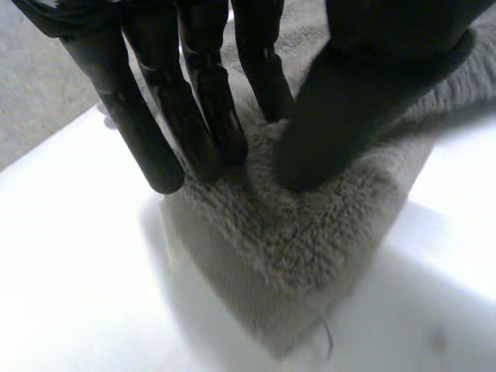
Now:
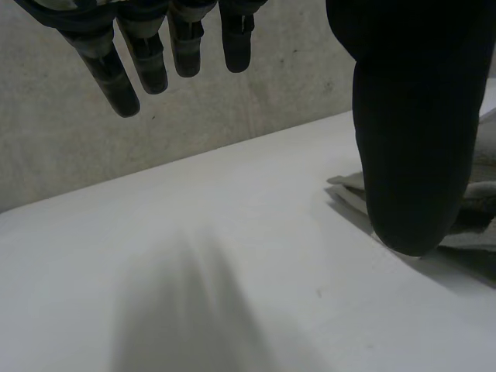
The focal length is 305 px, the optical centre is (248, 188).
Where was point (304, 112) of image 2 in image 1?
out of view
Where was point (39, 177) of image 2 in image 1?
out of view
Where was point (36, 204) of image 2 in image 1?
out of view
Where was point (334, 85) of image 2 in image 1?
out of view
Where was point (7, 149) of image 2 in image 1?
out of view
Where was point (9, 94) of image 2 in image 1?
out of view
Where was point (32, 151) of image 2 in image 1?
out of view
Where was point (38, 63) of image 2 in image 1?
out of view
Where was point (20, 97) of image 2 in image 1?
out of view
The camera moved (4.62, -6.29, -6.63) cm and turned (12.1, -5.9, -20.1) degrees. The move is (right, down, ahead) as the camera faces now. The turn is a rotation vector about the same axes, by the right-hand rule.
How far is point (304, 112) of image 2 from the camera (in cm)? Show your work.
In image 1: out of view, so can't triangulate
Estimated depth ≈ 74.3 cm
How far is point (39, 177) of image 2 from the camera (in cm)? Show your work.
In image 1: out of view, so can't triangulate
Estimated depth ≈ 59.5 cm
